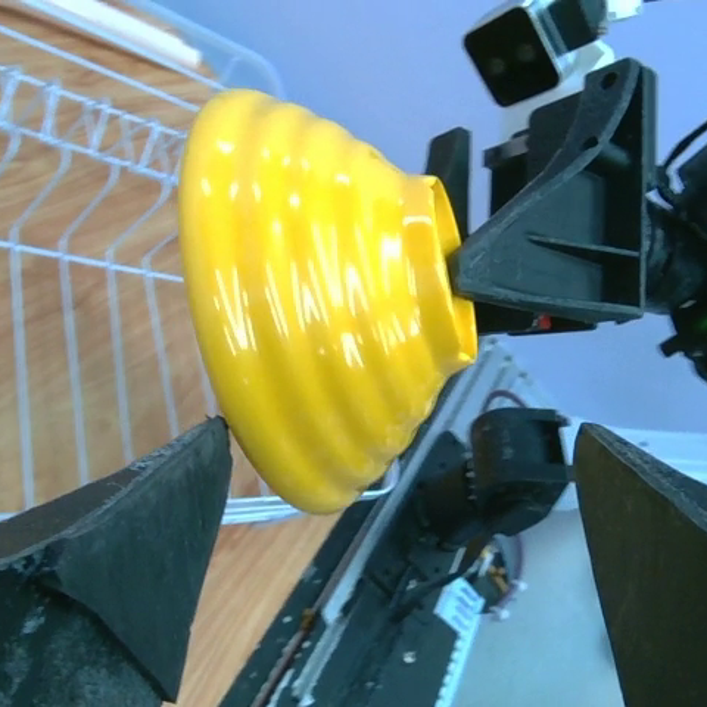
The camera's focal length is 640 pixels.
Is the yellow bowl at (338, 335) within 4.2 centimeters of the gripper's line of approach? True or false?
true
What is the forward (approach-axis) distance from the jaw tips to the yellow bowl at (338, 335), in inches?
1.0 inches more.
